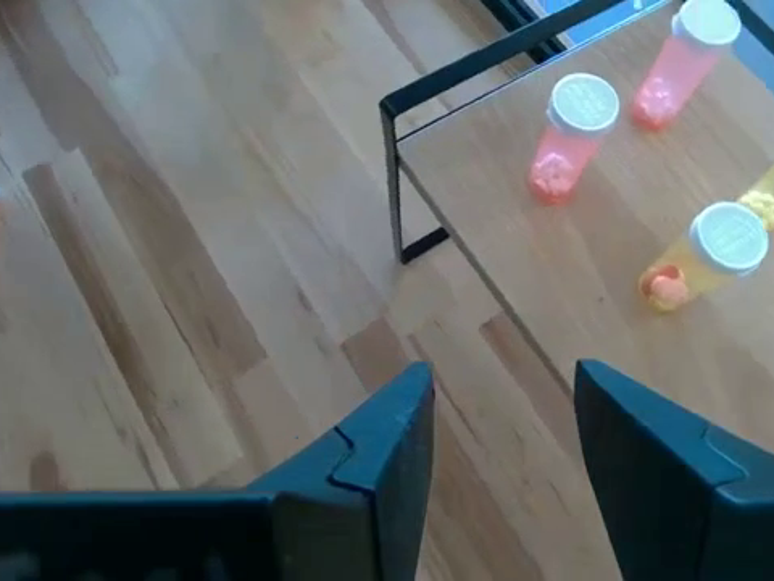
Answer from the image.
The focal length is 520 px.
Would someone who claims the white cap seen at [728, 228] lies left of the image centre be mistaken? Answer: yes
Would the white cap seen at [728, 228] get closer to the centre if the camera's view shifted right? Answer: yes
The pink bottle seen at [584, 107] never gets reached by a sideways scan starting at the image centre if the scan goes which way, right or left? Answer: left
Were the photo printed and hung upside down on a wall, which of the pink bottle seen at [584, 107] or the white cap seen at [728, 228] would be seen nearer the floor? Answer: the pink bottle
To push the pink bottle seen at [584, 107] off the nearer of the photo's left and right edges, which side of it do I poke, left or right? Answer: left
